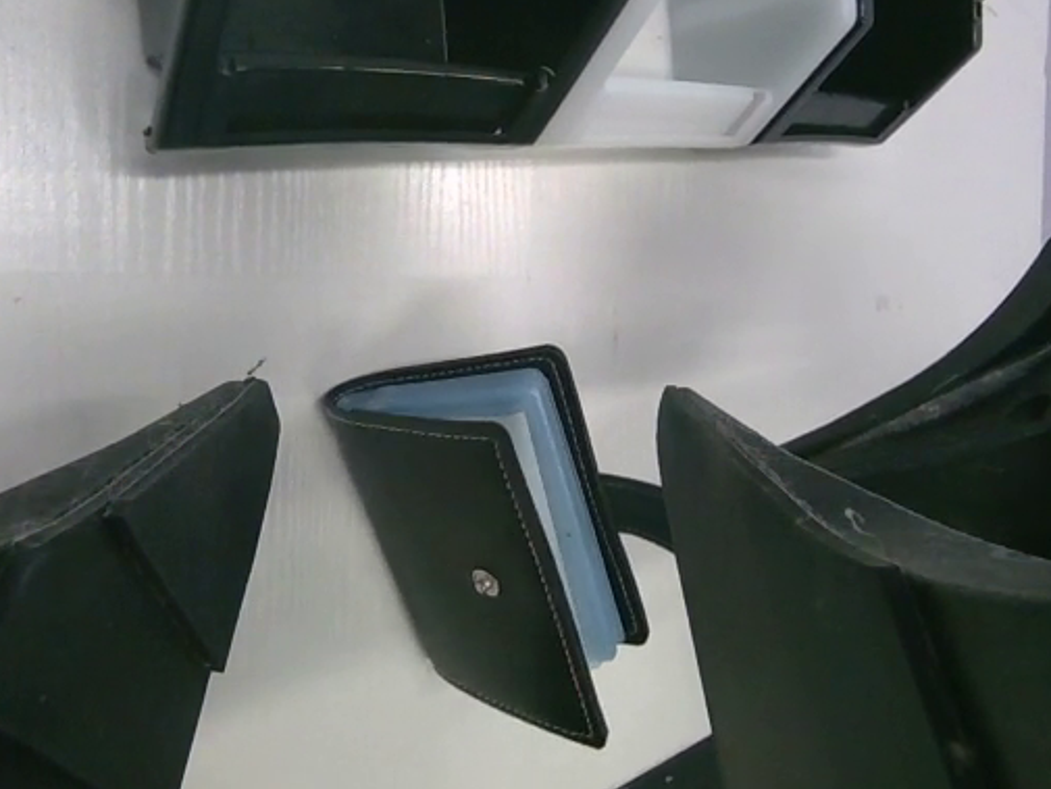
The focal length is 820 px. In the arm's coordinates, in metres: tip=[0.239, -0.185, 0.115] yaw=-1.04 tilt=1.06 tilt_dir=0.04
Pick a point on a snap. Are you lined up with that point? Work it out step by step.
Snap: at (481, 581)
Where the gripper would land if it went straight down: (235, 359)
Error right in the picture: about 0.052 m
Error up in the picture: about -0.061 m
Picture right, in the arm's axes = (cos(yaw), sin(yaw)) = (cos(-1.04), sin(-1.04)) = (0.506, -0.862)
Picture up, in the arm's axes = (-sin(yaw), cos(yaw)) = (0.862, 0.506)
Move = error right * picture right + error up * picture up = 0.052 * (0.506, -0.862) + (-0.061) * (0.862, 0.506) = (-0.026, -0.076) m
New position = tip + move = (0.239, -0.185) + (-0.026, -0.076) = (0.213, -0.261) m
Length of the move = sqrt((-0.026)^2 + (-0.076)^2) = 0.080 m
Lined up (within 0.02 m)? 0.080 >= 0.02, so no
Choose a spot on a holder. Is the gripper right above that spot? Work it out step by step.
Holder: at (465, 425)
Where the gripper would land if it went straight down: (235, 359)
Error right in the picture: about 0.036 m
Error up in the picture: about -0.014 m
Picture right, in the arm's axes = (cos(yaw), sin(yaw)) = (cos(-1.04), sin(-1.04)) = (0.506, -0.862)
Picture up, in the arm's axes = (-sin(yaw), cos(yaw)) = (0.862, 0.506)
Move = error right * picture right + error up * picture up = 0.036 * (0.506, -0.862) + (-0.014) * (0.862, 0.506) = (0.006, -0.038) m
New position = tip + move = (0.239, -0.185) + (0.006, -0.038) = (0.245, -0.223) m
Length of the move = sqrt(0.006^2 + (-0.038)^2) = 0.038 m
Lined up (within 0.02 m)? 0.038 >= 0.02, so no
